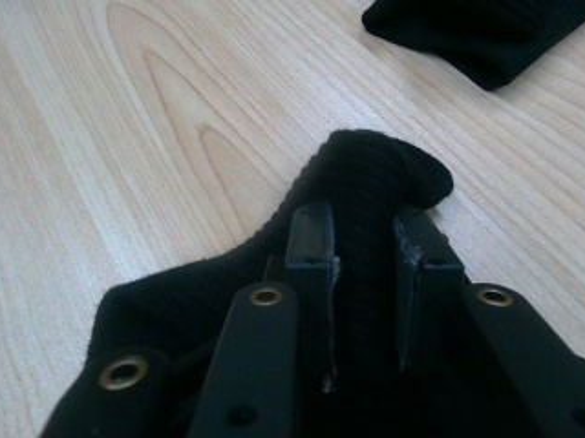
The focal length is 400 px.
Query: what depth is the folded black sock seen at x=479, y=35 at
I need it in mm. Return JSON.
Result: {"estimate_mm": 138}
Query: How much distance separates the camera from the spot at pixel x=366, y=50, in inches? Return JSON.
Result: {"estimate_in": 6.2}
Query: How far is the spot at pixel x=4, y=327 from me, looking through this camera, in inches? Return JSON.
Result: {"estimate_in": 4.6}
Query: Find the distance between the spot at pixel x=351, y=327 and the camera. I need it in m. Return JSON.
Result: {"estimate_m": 0.085}
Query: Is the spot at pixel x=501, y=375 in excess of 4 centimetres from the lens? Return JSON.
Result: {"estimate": true}
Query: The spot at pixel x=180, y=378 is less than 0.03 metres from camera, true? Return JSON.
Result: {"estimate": false}
